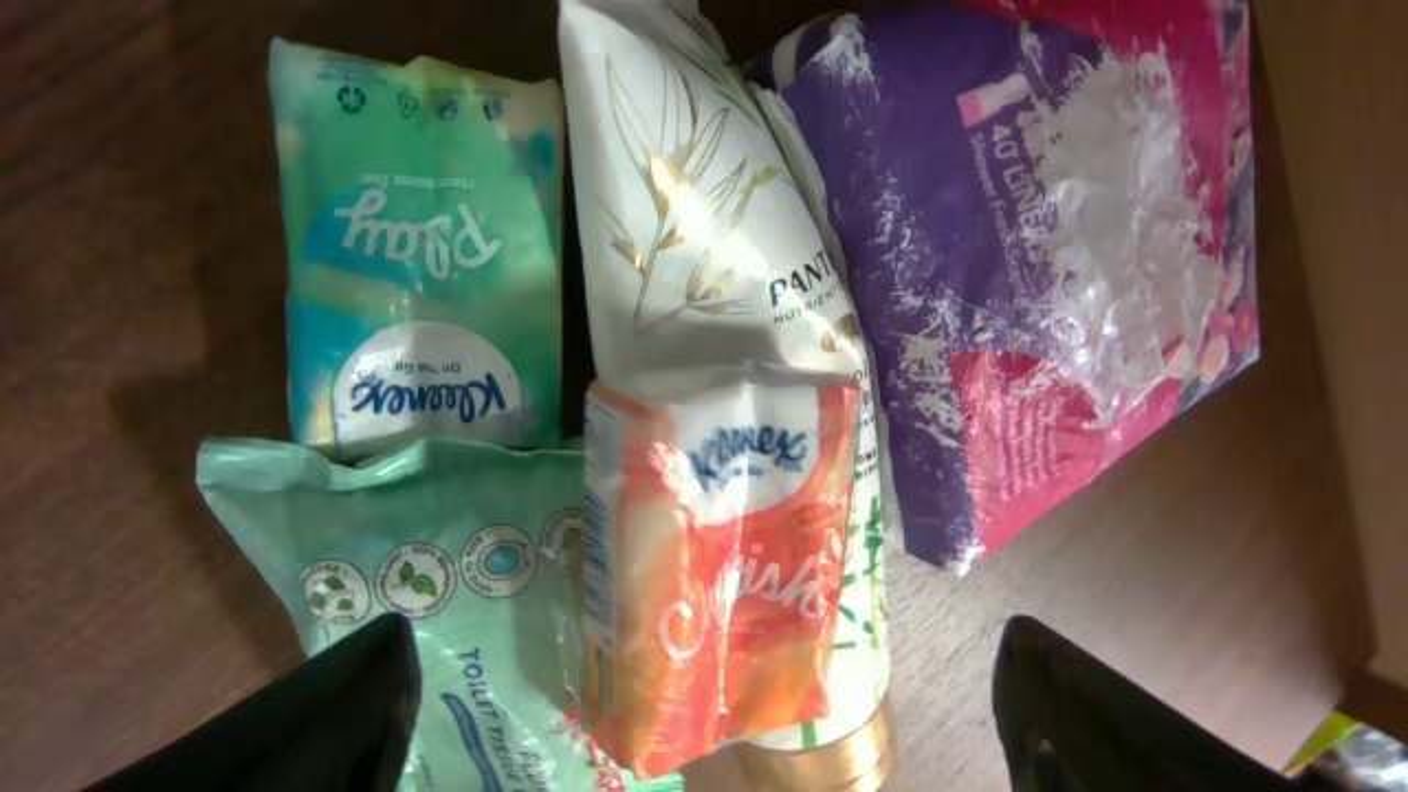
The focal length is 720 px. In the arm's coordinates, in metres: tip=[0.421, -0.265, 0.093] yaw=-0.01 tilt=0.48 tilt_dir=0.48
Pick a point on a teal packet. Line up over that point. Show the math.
Teal packet: at (419, 141)
Going straight down, the gripper lands at: (606, 542)
Error right in the image ~ -0.026 m
Error up in the image ~ 0.072 m
Image right, in the arm's axes = (cos(yaw), sin(yaw)) = (cos(-0.01), sin(-0.01)) = (1.000, -0.010)
Image up, in the arm's axes = (-sin(yaw), cos(yaw)) = (0.010, 1.000)
Move = error right * image right + error up * image up = -0.026 * (1.000, -0.010) + 0.072 * (0.010, 1.000) = (-0.025, 0.072) m
New position = tip + move = (0.421, -0.265) + (-0.025, 0.072) = (0.396, -0.193) m
Distance to move = sqrt((-0.025)**2 + 0.072**2) = 0.076 m
Lined up already (within 0.02 m)? 0.076 >= 0.02, so no
